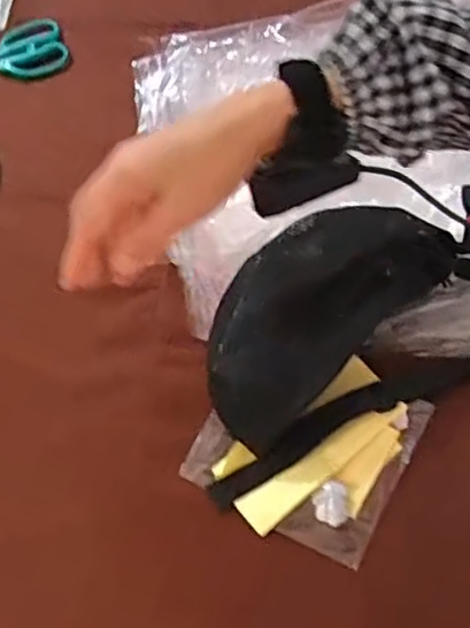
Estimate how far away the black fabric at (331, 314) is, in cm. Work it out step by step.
Opposite edges: (230, 436), (438, 228)
Physical size ~ 27.9 cm
Size in the image = sqrt((438 - 230)**2 + (436 - 228)**2) = 294 px
Focal length ~ 690 px
Distance from the camera = focal length * physical size / size in the image = 690 * 27.9 / 294 = 65.5 cm
